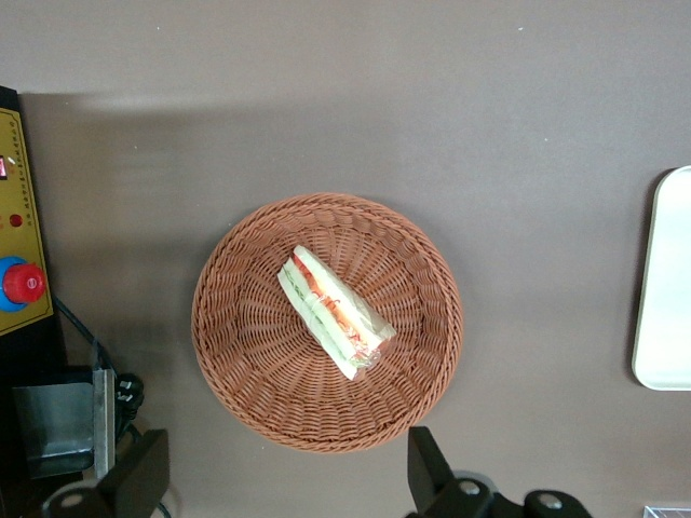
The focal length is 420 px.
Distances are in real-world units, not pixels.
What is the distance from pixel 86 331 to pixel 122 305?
0.186 feet

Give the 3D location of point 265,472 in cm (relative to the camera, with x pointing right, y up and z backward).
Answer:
(-10.9, -27.2, -54.5)

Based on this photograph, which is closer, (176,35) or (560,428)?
(176,35)

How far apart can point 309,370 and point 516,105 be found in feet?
1.26

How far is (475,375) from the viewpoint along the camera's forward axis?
20.25 inches

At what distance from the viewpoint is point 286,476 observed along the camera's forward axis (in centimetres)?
54.5

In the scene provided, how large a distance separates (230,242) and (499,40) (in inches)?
14.09

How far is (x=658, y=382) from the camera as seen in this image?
0.51m

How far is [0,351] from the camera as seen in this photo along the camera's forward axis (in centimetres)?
42.2

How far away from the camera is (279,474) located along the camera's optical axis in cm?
54.4

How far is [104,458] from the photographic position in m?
0.45

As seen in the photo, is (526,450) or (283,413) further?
(526,450)

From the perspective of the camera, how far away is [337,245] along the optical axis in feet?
1.55

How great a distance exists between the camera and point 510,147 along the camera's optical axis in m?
0.47

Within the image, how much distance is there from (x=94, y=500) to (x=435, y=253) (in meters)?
0.37

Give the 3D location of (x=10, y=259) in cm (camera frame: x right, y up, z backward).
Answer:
(-34.5, 0.5, -42.5)

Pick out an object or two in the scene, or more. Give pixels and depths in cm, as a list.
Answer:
- round reddish-brown wicker basket [248,400]: 48.7 cm
- cream-beige tray [664,281]: 48.5 cm
- sandwich [329,313]: 39.6 cm

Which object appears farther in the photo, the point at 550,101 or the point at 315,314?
the point at 550,101
